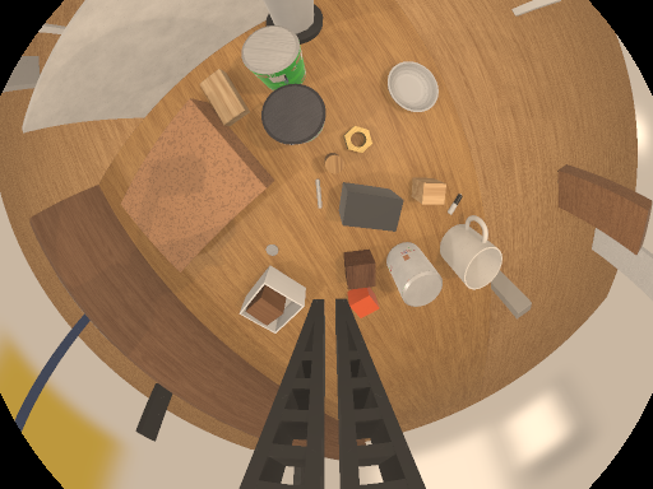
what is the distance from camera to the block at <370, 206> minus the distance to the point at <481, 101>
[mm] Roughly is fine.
about -456 mm
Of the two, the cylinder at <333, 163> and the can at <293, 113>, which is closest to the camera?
the can
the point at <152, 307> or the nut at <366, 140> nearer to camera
the nut at <366, 140>
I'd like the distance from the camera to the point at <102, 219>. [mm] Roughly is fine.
about 338 mm
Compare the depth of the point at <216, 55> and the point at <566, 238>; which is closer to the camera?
the point at <216, 55>
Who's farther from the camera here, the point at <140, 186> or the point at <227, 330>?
the point at <227, 330>
